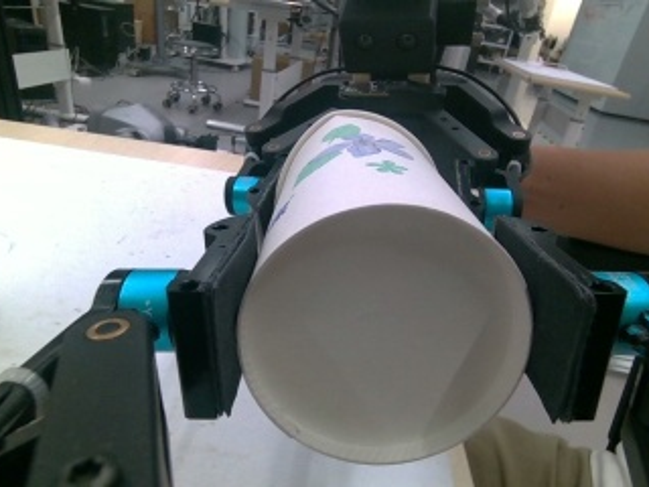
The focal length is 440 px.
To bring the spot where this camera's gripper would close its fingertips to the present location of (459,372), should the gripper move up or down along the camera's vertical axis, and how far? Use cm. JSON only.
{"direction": "down", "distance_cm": 1.7}

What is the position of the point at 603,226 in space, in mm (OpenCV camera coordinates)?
(197, -12, 305)

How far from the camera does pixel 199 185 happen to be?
1.547 feet

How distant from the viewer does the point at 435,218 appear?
0.074 meters

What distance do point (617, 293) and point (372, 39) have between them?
0.153 metres

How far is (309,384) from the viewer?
8.4 cm

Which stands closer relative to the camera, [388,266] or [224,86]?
[388,266]

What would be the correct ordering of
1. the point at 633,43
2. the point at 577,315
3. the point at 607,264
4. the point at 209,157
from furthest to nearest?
the point at 633,43 > the point at 209,157 > the point at 607,264 > the point at 577,315

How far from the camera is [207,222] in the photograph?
402 mm

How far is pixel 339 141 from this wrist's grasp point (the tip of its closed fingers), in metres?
0.041

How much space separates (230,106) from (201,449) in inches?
131.11

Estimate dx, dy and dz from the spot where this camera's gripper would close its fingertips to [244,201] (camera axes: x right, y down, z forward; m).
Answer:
(-0.042, -0.023, 0.054)

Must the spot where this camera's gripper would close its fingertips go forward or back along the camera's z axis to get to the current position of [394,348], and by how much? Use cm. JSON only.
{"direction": "back", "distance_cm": 3.2}

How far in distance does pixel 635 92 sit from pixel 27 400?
16.550 ft

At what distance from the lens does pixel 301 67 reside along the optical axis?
10.595 feet

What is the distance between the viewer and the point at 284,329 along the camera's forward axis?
0.082m

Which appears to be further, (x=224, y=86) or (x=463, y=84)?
(x=224, y=86)

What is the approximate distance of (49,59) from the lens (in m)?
2.257

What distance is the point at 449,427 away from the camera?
84mm

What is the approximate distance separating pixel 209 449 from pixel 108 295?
0.155 meters

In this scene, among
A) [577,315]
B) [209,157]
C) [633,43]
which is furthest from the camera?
[633,43]

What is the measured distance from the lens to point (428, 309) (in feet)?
0.261

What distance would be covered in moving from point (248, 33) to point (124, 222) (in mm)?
5340

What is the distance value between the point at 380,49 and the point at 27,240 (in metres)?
0.301

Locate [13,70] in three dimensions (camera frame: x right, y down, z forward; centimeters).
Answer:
(-82.6, -46.0, 117.9)

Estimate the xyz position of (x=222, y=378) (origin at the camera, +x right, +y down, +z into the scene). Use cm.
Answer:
(-1.9, 2.4, 8.0)

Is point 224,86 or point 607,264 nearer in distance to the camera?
point 607,264
